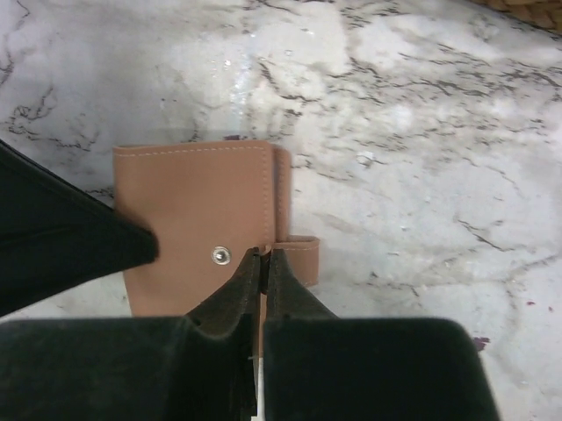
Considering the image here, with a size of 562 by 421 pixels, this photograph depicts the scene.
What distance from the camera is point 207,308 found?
0.084 m

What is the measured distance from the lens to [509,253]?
0.154 m

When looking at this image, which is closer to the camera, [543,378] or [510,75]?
[510,75]

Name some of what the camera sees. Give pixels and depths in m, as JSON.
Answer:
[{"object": "snap stud", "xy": [220, 255], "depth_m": 0.158}]

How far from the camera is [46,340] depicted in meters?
0.032

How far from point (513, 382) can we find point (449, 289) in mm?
58

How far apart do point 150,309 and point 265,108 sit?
4.42 inches

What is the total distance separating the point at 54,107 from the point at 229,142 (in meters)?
0.100

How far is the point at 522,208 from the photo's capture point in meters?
0.150

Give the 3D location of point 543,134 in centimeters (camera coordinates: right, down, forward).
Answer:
(10.9, -3.3, 14.3)

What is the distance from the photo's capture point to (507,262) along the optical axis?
0.155 meters

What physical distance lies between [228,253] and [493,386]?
0.146m

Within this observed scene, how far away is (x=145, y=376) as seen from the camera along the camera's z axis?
3.0 cm

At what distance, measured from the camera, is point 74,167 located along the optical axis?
0.178 m

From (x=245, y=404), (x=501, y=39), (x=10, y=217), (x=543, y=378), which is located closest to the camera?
(x=245, y=404)

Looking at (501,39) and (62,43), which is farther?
(62,43)

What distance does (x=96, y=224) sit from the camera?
0.139 metres

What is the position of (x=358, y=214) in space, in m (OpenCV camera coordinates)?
(0.035, 0.001, 0.161)
